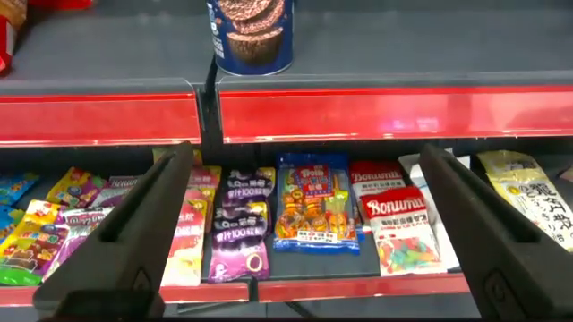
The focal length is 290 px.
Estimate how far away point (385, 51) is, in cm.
25.4
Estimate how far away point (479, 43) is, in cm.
26.7
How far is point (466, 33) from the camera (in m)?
0.284
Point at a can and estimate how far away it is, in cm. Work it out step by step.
Location: (252, 22)
Edges: (213, 37), (292, 37)
Apparent span = 292 - 213 = 79 px
Real span ~ 5.9 cm
Distance from the camera = focal length * real span / apparent span = 290 * 5.9 / 79 = 21.7 cm
